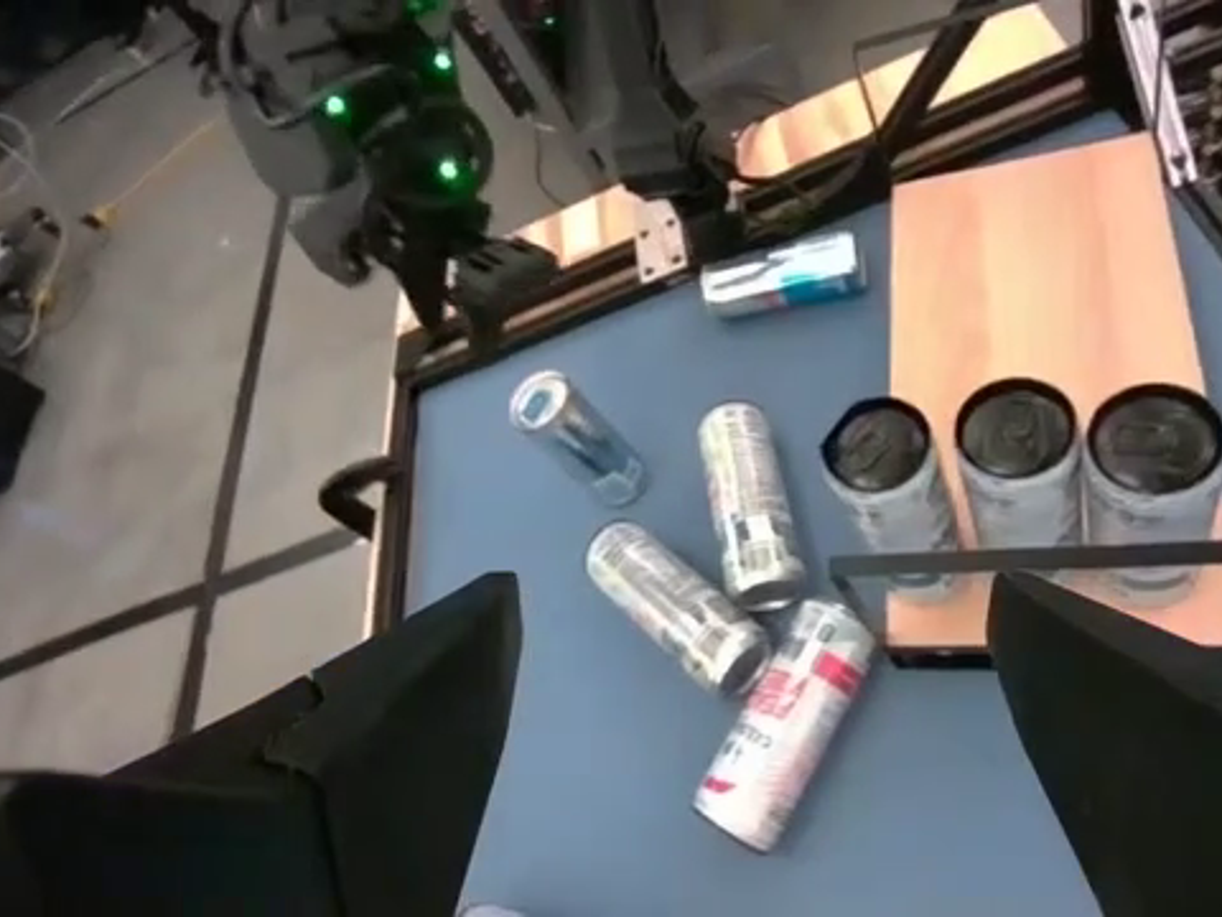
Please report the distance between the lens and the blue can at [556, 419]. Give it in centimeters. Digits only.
60.3
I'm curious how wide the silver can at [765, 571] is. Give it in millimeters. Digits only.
54
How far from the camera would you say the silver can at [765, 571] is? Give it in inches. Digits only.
22.3
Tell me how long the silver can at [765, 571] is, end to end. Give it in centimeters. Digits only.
16.0
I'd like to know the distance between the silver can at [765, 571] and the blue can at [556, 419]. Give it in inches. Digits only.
7.4
